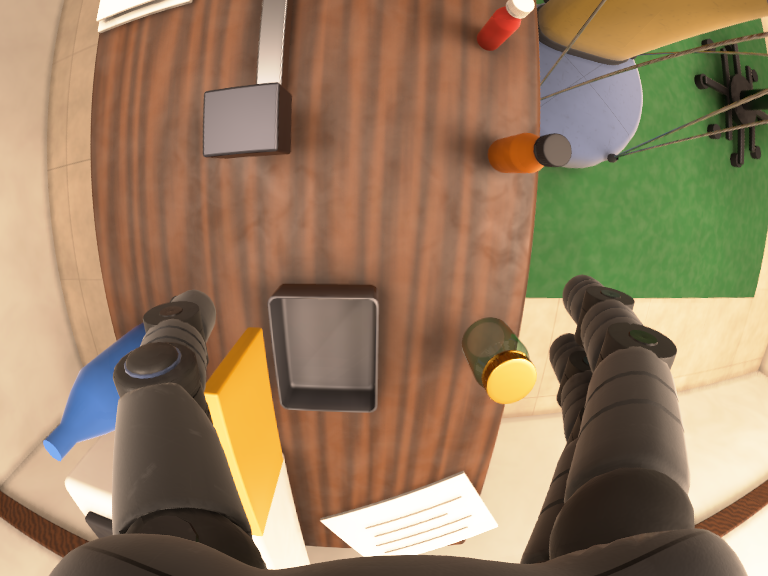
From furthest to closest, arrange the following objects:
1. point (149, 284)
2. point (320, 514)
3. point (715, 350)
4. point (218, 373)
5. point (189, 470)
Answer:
point (715, 350) → point (320, 514) → point (149, 284) → point (218, 373) → point (189, 470)

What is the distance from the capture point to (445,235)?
15.71 inches

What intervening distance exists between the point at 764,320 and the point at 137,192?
9.668 ft

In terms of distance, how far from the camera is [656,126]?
1002mm

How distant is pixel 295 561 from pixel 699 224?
1.858 meters

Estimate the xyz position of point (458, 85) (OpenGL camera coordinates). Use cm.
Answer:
(8.3, 22.6, -34.6)

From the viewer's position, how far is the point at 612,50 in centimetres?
66.8

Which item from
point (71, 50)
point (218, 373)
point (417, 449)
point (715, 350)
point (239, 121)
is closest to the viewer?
point (218, 373)

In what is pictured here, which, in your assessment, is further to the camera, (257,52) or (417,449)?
(417,449)

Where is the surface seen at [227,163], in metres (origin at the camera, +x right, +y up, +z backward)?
(-0.181, 0.144, -0.366)

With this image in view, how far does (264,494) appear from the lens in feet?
0.840

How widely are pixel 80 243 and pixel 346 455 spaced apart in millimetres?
1436

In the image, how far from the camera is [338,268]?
40.8cm

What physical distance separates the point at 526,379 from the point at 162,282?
1.511ft

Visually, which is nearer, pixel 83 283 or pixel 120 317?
pixel 120 317

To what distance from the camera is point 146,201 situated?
0.374 m

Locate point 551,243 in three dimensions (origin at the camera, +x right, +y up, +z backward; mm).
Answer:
(589, 157, -1146)

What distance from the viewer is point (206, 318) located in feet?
0.452

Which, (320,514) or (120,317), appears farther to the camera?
(320,514)

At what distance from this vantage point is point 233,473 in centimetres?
20.9

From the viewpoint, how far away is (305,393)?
0.442 m

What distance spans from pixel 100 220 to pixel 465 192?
48.7cm

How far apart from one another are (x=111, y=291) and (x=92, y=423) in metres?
0.225
